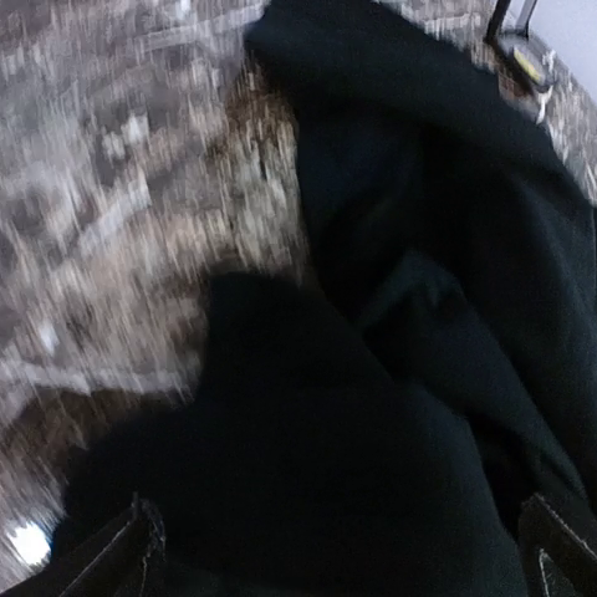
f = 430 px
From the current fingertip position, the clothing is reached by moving 0 inches to the right, 0 inches up and 1 inch forward.
